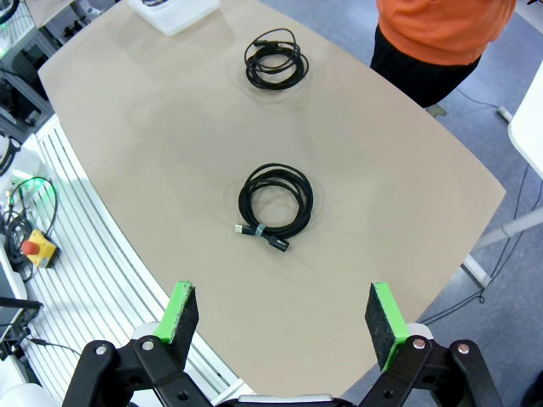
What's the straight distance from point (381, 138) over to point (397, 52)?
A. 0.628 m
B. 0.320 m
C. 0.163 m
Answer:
B.
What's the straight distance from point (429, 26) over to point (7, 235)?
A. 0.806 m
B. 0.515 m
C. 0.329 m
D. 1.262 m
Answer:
D.
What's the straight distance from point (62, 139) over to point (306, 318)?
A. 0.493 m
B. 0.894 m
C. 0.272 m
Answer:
B.
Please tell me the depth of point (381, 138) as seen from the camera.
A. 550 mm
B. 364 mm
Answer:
A.
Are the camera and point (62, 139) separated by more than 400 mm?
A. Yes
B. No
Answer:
A.
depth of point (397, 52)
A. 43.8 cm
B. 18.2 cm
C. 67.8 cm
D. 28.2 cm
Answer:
C.
